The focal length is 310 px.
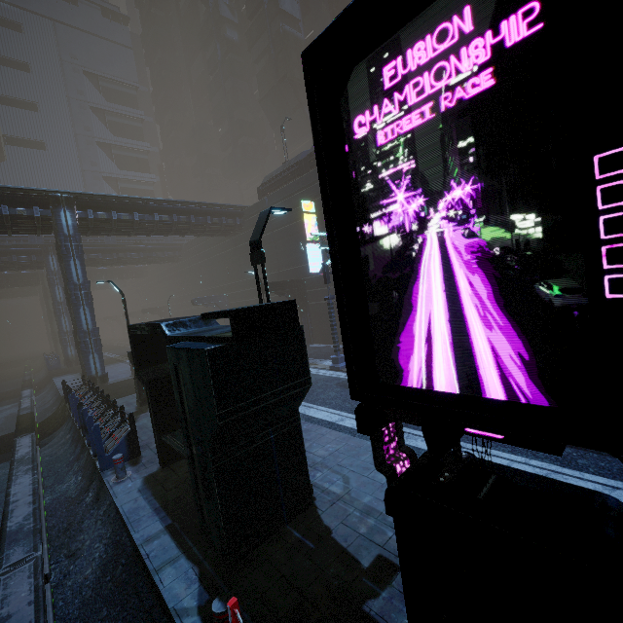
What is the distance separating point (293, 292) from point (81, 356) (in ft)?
47.8

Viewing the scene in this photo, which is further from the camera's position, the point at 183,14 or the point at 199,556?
the point at 183,14

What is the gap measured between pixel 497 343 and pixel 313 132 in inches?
90.7

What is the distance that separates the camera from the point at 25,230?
18.8 meters

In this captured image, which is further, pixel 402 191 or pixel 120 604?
pixel 120 604

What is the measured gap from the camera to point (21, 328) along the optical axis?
235 ft

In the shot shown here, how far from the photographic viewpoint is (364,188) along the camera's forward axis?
2.62m

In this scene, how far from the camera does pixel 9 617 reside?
4.85m

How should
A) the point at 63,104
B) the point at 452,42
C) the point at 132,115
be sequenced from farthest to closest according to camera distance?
the point at 132,115 > the point at 63,104 > the point at 452,42

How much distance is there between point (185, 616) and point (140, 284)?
58190 millimetres

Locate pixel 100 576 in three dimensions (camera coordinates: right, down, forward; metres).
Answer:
(-3.94, 4.95, 5.82)

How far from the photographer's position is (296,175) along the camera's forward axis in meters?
22.9

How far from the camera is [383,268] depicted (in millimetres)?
2613

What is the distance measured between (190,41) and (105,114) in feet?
67.5

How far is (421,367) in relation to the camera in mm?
2498

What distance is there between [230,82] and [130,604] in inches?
2241

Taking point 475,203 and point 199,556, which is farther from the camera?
point 199,556

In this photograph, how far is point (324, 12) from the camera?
38.1 metres

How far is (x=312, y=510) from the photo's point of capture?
5.69 m

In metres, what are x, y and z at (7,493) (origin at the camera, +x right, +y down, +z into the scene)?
(-8.51, 5.08, 8.72)

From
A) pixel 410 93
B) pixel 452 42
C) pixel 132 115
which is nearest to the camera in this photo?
pixel 452 42

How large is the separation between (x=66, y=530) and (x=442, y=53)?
1127cm

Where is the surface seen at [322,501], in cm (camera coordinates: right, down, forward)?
(21, 359, 588)
